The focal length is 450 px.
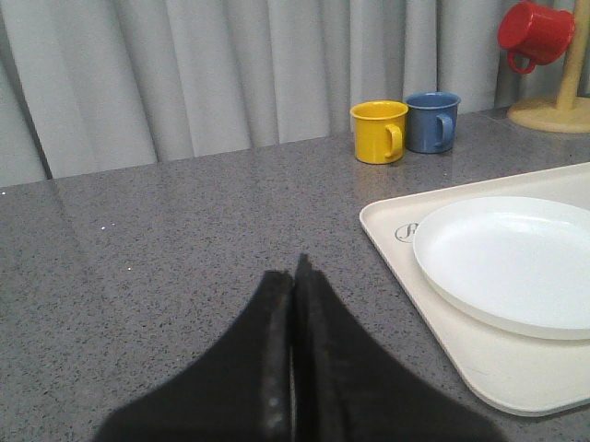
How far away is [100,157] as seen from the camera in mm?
681

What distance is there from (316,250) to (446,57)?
455mm

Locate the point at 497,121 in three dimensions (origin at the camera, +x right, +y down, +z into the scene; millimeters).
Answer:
(326, -129, 735)

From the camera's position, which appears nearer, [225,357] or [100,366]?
[225,357]

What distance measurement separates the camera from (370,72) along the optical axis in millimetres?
705

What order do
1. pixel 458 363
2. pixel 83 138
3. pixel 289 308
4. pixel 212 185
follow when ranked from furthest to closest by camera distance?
1. pixel 83 138
2. pixel 212 185
3. pixel 458 363
4. pixel 289 308

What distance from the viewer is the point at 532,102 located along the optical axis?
2.484ft

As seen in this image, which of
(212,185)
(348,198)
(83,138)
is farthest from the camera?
(83,138)

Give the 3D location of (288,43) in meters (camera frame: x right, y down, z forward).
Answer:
(-0.011, -0.230, 0.664)

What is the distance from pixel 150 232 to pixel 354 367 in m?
0.48

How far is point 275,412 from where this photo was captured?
6.2cm

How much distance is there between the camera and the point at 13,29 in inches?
23.01

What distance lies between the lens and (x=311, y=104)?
2.350ft

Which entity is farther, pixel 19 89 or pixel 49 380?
pixel 19 89

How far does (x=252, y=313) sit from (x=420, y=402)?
4.1 cm

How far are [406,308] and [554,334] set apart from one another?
0.340 ft

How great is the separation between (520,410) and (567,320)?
0.334ft

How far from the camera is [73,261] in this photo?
1.562ft

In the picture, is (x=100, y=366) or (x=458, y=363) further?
(x=100, y=366)

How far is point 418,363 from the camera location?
31.8 cm

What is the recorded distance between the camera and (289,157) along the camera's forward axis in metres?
0.68

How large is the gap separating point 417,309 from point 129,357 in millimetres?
228

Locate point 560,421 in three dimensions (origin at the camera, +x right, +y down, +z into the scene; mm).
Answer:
(157, 131, 270)
